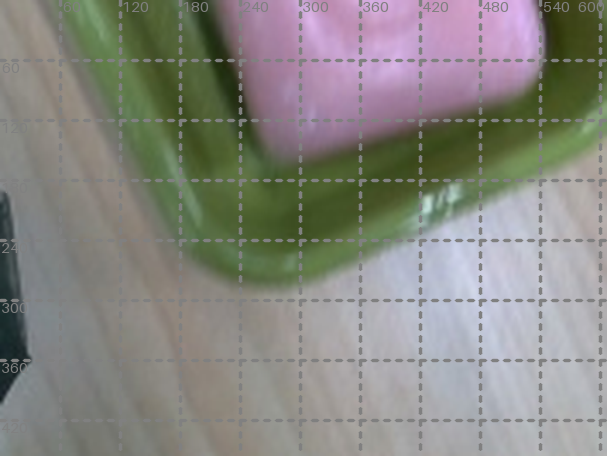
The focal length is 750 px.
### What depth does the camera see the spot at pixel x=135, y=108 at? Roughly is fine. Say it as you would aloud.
Thirteen centimetres

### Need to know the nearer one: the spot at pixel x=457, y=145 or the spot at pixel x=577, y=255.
The spot at pixel x=457, y=145

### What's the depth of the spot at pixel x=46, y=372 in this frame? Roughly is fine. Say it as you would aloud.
Seventeen centimetres

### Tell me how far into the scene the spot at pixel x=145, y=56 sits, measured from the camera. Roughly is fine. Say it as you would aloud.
Thirteen centimetres

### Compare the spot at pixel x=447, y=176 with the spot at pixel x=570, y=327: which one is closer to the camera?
The spot at pixel x=447, y=176

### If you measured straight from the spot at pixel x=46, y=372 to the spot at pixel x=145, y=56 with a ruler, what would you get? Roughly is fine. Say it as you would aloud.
Eight centimetres

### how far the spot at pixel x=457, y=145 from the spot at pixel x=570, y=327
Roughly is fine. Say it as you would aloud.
Seven centimetres

